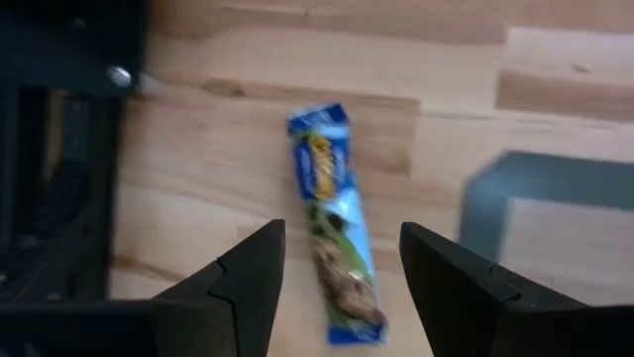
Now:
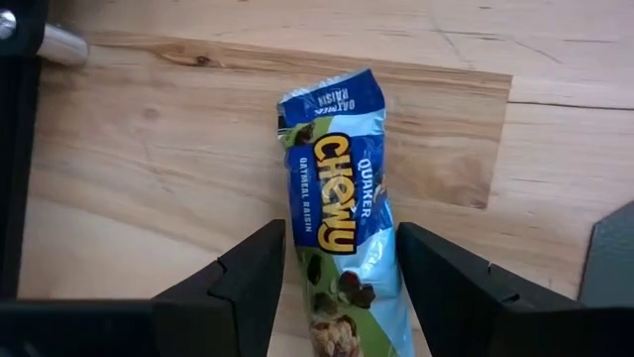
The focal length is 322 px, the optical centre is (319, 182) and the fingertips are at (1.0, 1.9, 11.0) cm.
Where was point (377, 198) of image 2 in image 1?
[347, 172]
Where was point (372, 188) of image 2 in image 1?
[345, 167]
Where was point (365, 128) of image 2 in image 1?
[339, 134]
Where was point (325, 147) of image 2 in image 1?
[317, 145]
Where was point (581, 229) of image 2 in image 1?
[459, 186]
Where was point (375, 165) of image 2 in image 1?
[346, 154]
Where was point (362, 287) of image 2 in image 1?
[340, 220]
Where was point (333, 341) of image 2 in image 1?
[325, 251]
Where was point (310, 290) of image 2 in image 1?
[311, 224]
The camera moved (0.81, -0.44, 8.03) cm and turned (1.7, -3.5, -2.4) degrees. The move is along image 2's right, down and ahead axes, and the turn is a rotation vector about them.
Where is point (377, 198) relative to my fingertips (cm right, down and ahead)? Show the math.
Same point in image 1: (347, 172)
Lens distortion: small
Without the rotation = (347, 172) rotated by (-1.7, 3.5, 2.4) degrees = (367, 183)
Parallax in y = 183 - 198 = -15 px
Pixels from centre = 183 - 182 = 1 px
Depth = (focal length * move down - pixels from centre * move ahead) / parallax = (322 * (-0.44) - 1 * 8.03) / (-15) = (-141.68 - 8.03) / (-15) = -149.71 / (-15) = 10.0 cm
Right of the camera = (x - centre x) * depth / focal length = (377 - 319) * 10.0 / 322 = 1.8 cm
Down from the camera = (y - centre y) * depth / focal length = (198 - 182) * 10.0 / 322 = 0.5 cm
From the fingertips = (right, down, depth) - fingertips = (1.8, 0.5, 10.0) - (1.0, 1.9, 11.0) = (0.8, -1.4, -1.0) cm
Between the fingers? maybe
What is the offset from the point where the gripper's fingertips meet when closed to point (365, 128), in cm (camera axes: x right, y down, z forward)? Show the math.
Same point in image 1: (339, 134)
Lens distortion: small
Without the rotation = (339, 134) rotated by (-1.7, 3.5, 2.4) degrees = (361, 145)
Parallax in y = 145 - 128 = 17 px
Pixels from centre = 145 - 182 = -37 px
Depth = (focal length * move down - pixels from centre * move ahead) / parallax = (322 * (-0.44) - (-37) * 8.03) / 17 = (-141.68 - (-297.11)) / 17 = 155.43 / 17 = 9.1 cm
Right of the camera = (x - centre x) * depth / focal length = (365 - 319) * 9.1 / 322 = 1.3 cm
Down from the camera = (y - centre y) * depth / focal length = (128 - 182) * 9.1 / 322 = -1.5 cm
From the fingertips = (right, down, depth) - fingertips = (1.3, -1.5, 9.1) - (1.0, 1.9, 11.0) = (0.3, -3.4, -1.9) cm
Between the fingers? no
